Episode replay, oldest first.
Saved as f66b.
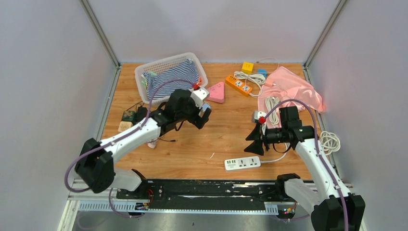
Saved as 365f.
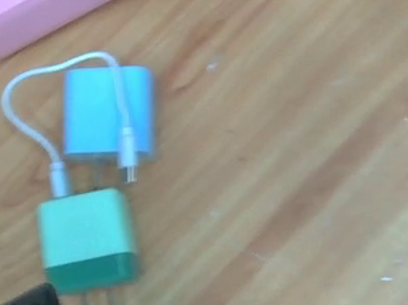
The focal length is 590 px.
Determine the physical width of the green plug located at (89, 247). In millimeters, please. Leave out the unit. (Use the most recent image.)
42
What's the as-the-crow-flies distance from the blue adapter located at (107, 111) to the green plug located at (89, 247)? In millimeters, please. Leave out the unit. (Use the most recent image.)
65
